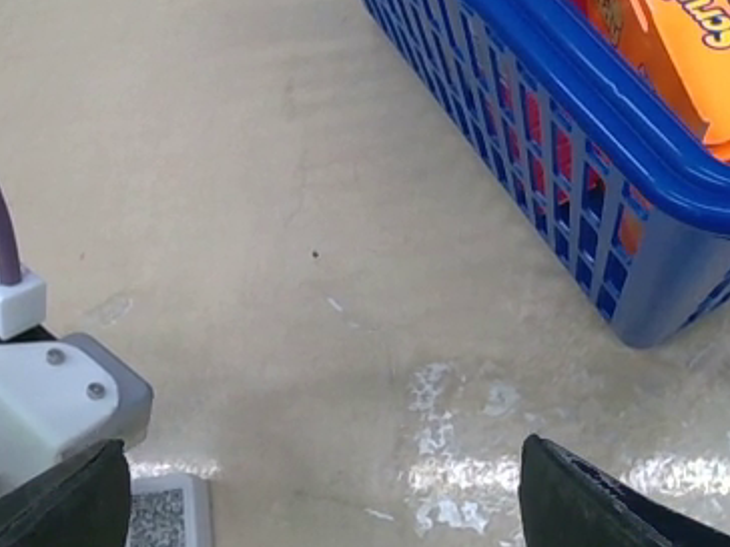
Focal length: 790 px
The distance between the lens and the point at (101, 377) is 253 mm.
The point at (510, 129) lies at roughly 295 mm from the camera.
Along the camera's viewing axis, the point at (458, 363) is 348 mm out.
Taking depth into account, the point at (566, 505) and the point at (101, 377) are 180 mm apart.
